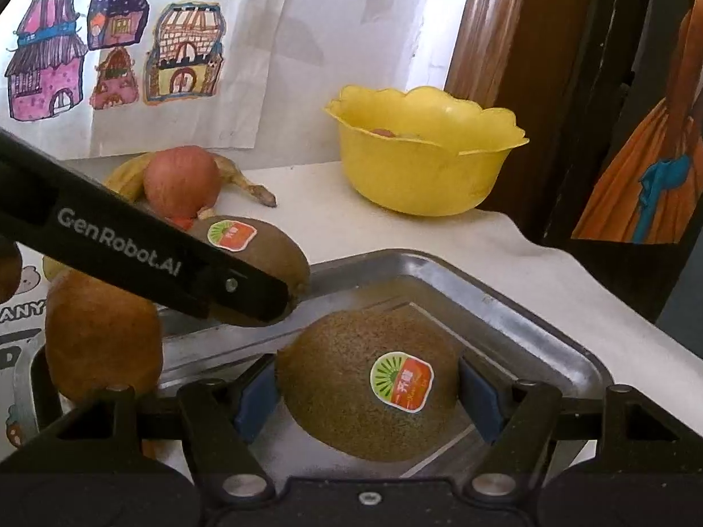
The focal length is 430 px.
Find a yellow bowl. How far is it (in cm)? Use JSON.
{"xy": [445, 152], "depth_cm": 34.5}
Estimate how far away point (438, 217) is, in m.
0.436
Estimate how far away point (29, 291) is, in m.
0.203
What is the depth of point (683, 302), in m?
1.344
